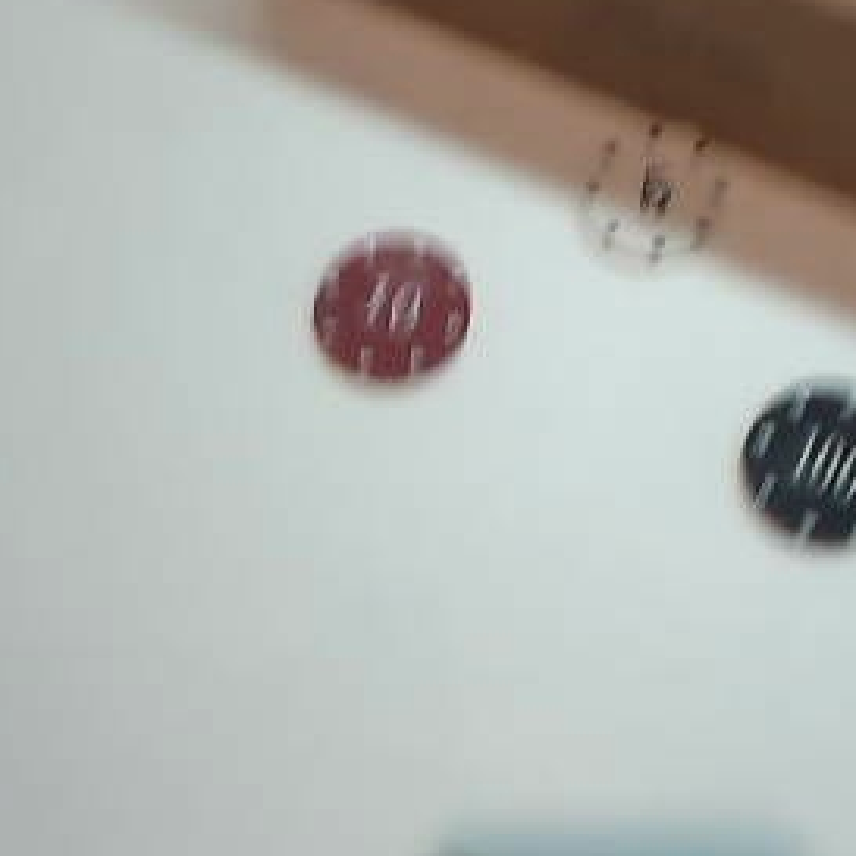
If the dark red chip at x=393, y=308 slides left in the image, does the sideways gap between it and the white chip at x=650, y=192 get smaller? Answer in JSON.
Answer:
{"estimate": "no"}
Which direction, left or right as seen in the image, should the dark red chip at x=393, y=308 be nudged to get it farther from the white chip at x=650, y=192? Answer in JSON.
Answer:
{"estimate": "left"}
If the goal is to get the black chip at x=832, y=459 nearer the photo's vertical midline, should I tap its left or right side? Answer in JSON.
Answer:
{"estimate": "right"}
